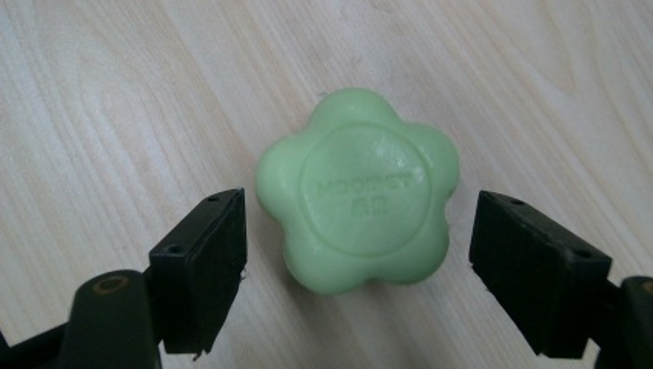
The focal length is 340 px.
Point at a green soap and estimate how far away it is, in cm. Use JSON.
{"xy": [356, 177], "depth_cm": 9.6}
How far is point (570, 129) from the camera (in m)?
0.140
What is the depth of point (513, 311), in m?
0.079
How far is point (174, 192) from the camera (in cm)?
12.6
